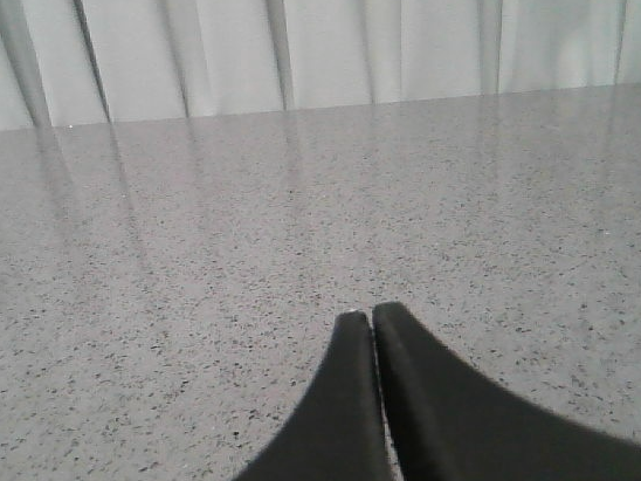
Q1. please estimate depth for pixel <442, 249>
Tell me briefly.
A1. About 37.2 cm.

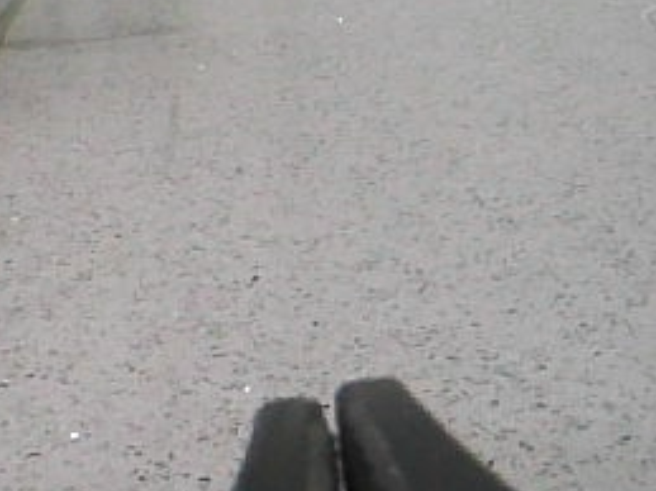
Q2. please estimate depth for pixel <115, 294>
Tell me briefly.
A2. About 37.8 cm.

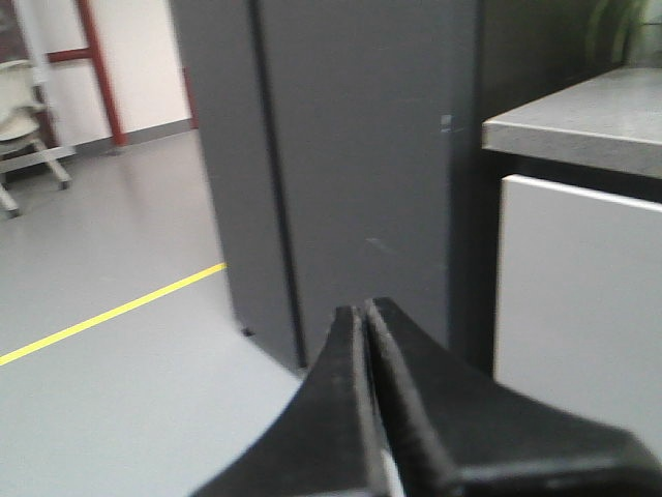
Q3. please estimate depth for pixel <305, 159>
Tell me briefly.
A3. About 108.7 cm.

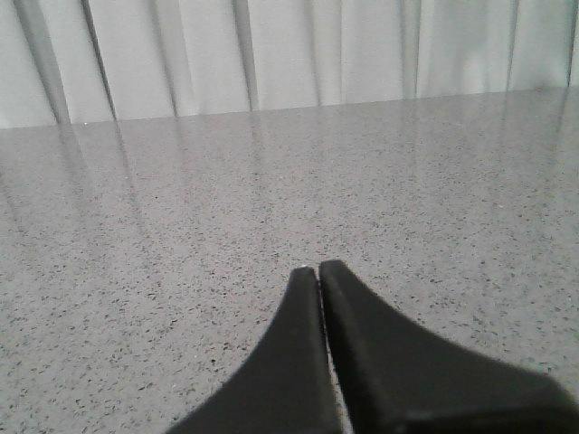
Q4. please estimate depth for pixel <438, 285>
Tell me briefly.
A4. About 28.1 cm.

